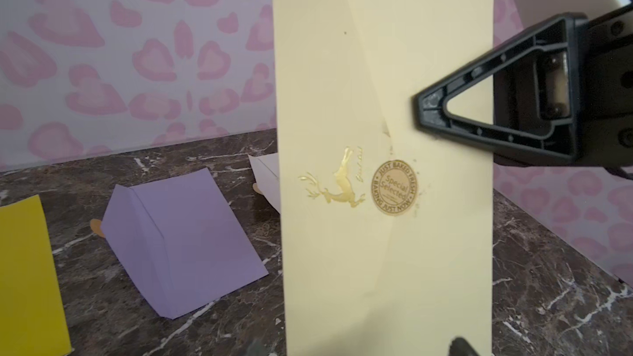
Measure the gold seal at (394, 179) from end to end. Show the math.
True size ≈ 2.4 cm
Opposite edges: (394, 160), (394, 215)
Size in the image = 215 - 160 = 55 px
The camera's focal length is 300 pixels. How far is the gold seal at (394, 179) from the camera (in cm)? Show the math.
Distance = focal length × true size / size in the image = 300 × 2.4 / 55 = 13.1 cm
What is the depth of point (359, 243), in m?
0.129
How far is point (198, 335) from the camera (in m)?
0.310
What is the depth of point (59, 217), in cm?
36.3
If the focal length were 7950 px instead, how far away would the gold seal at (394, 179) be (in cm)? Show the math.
Distance = focal length × true size / size in the image = 7950 × 2.4 / 55 = 346.9 cm
